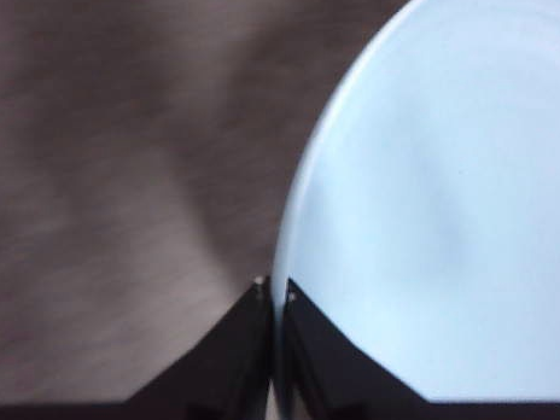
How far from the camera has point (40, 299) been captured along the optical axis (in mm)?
216

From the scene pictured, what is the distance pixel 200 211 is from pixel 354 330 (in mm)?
95

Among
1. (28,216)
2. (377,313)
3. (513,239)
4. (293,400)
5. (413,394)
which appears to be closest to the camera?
(413,394)

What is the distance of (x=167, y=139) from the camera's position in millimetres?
228

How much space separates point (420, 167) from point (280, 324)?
0.253 ft

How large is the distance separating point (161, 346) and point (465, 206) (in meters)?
0.129

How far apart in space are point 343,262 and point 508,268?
0.063 metres

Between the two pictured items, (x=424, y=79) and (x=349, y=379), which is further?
(x=424, y=79)

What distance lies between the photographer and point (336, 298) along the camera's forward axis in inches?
6.10

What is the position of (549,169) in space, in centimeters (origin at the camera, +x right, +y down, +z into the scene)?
(9.2, -1.4, 18.8)

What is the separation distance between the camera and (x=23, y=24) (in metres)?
0.225

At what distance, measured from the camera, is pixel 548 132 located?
0.612 feet

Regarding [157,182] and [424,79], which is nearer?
[424,79]

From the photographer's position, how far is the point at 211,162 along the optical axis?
0.753 ft

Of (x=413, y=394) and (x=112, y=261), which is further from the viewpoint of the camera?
(x=112, y=261)

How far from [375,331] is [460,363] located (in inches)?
1.32

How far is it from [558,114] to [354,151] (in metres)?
0.082

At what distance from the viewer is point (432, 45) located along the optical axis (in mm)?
161

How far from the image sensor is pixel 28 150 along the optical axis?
22.0 centimetres

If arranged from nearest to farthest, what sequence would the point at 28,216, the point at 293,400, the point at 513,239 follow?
the point at 293,400, the point at 513,239, the point at 28,216

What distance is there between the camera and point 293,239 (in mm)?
128

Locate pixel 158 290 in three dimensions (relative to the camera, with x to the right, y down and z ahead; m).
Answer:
(-0.049, 0.033, 0.223)

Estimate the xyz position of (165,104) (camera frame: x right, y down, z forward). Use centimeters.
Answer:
(-4.8, -4.5, 22.9)
